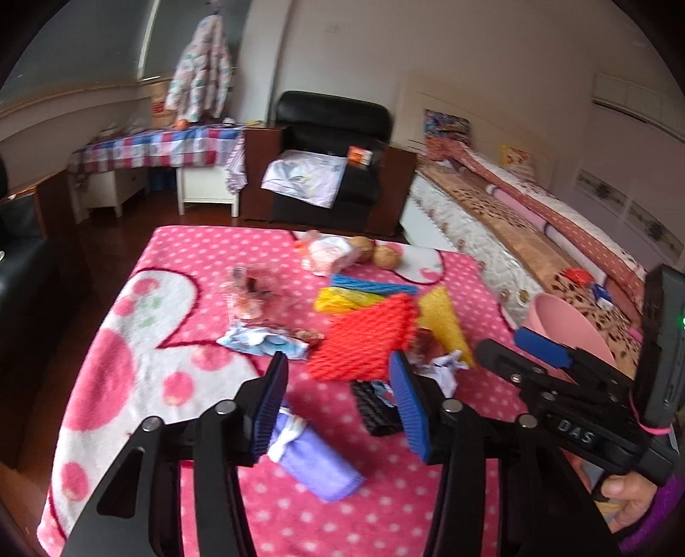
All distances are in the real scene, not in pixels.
| measured distance point (497, 402) to point (348, 142) | 173.4 cm |
| measured distance point (254, 401) to point (301, 342) | 13.6 cm |
| measured distance point (294, 405) to point (213, 254) | 22.3 cm |
| farther from camera (point (336, 356) vs point (497, 402)) | point (497, 402) |
| point (213, 254) camera range | 31.2 cm |
| point (254, 401) depth from viewpoint | 7.8 cm |
